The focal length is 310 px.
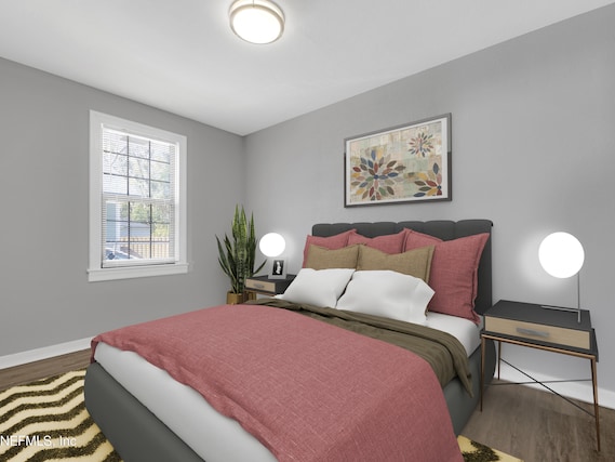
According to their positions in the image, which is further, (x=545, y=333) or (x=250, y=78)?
(x=250, y=78)

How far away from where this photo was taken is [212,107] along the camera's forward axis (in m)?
3.61

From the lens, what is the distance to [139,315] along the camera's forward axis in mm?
3474

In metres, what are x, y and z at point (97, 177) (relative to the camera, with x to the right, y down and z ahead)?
(-2.19, -0.55, 3.16)

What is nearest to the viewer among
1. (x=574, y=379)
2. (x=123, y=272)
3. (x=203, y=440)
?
(x=203, y=440)

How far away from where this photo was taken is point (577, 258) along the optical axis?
1.81m

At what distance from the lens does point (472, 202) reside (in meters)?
2.55

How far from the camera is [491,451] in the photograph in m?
1.58

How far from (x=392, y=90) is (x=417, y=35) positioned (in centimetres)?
71

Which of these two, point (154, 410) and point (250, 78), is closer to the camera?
point (154, 410)

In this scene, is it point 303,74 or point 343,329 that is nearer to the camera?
point 343,329

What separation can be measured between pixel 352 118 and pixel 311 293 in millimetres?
2023

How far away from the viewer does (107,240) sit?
3291 mm

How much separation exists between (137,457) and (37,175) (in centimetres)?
275

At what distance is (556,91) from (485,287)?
149 cm

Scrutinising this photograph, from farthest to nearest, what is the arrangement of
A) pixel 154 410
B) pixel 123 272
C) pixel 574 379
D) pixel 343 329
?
pixel 123 272
pixel 574 379
pixel 343 329
pixel 154 410

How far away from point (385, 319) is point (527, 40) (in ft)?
7.65

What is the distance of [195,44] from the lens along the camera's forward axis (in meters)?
2.40

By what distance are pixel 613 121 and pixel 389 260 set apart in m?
1.68

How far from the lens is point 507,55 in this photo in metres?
2.40

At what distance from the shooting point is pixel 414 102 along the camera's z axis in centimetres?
287

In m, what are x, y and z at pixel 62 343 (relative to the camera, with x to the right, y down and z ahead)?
(-2.35, 1.08, 2.90)

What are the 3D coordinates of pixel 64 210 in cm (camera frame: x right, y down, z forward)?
(-237, -20, 294)
